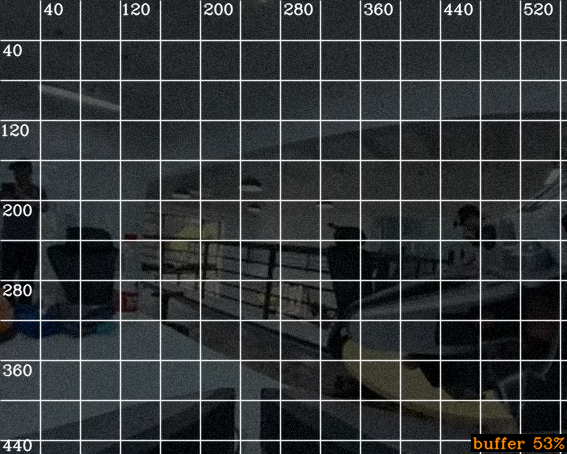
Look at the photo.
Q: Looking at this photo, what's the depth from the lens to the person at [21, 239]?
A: 2.21 meters
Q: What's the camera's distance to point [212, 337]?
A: 2.84 meters
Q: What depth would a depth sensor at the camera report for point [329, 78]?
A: 3.01 meters
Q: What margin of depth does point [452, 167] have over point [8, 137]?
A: 2.49 meters
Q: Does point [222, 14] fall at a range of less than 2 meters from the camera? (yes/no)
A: No
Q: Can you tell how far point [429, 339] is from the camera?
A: 0.15 meters
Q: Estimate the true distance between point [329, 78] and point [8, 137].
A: 5.07 meters
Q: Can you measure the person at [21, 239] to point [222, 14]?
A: 3.56 meters
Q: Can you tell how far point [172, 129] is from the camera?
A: 5.14 meters
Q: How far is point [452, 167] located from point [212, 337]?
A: 6.05 meters
